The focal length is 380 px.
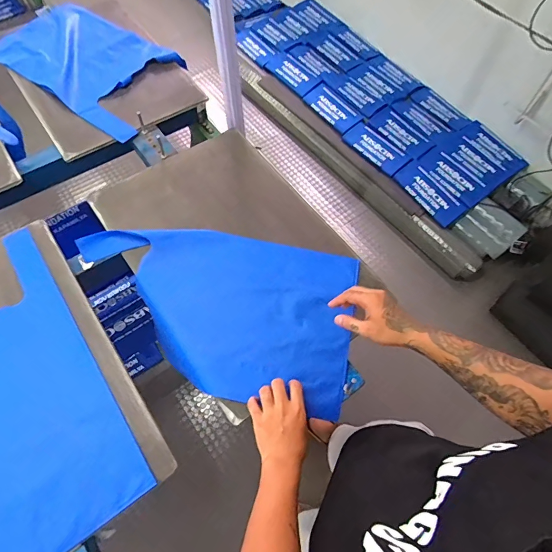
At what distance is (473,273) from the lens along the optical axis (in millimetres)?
1731

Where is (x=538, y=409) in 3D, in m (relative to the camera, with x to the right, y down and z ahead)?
(0.314, 0.160, 0.453)

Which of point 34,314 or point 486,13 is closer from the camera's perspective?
point 34,314

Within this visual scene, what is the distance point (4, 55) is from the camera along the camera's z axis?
105.4cm

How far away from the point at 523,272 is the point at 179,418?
1.608 m

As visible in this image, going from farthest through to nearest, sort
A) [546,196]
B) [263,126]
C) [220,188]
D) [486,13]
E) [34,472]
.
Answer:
[263,126] → [546,196] → [486,13] → [220,188] → [34,472]

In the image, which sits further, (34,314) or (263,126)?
(263,126)

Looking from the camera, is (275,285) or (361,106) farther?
(361,106)

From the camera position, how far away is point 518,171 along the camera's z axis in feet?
5.875

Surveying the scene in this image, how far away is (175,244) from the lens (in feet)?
2.584

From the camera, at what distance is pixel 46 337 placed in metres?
0.709

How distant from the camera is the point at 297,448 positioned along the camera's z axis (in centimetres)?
58.0

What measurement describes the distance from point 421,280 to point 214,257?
1.266m

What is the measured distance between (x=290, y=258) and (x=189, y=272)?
0.696 ft

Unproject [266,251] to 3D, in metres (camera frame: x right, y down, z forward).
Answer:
(-0.020, -0.051, 0.806)

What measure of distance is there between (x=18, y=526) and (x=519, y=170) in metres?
2.149

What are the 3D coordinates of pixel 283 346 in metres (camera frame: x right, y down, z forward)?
(0.015, 0.131, 0.703)

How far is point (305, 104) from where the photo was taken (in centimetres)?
200.3

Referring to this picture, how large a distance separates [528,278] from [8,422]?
1944mm

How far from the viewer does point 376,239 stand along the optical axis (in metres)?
1.795

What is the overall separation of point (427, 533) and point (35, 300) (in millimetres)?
748

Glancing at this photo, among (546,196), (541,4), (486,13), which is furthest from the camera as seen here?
(546,196)

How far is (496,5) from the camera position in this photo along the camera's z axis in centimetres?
136.3
